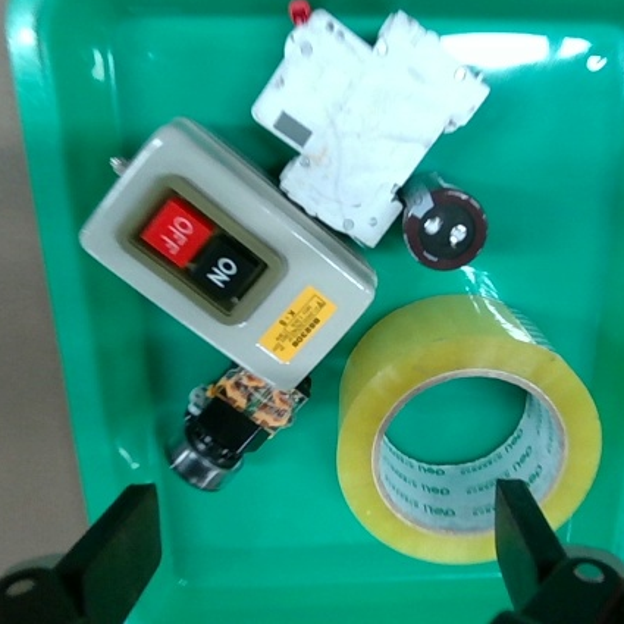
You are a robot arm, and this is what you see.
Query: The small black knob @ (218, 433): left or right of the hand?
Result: left
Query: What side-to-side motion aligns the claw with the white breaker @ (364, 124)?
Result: 1.0 centimeters to the right
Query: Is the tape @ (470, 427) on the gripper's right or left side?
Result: right
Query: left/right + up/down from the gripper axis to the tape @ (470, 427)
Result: 6.3 centimeters to the right, 2.4 centimeters down
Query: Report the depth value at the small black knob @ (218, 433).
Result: around 24.7 centimeters
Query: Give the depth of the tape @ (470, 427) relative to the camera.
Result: around 28.7 centimeters
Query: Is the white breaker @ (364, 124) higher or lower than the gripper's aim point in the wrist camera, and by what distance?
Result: 11.4 centimeters up
